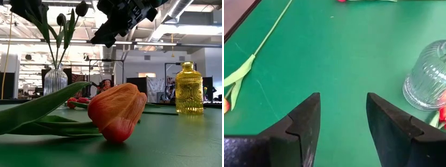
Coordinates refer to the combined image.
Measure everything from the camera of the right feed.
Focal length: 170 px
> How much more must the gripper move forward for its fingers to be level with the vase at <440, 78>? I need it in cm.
8.3
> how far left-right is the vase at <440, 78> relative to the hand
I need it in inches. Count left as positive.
-4.6
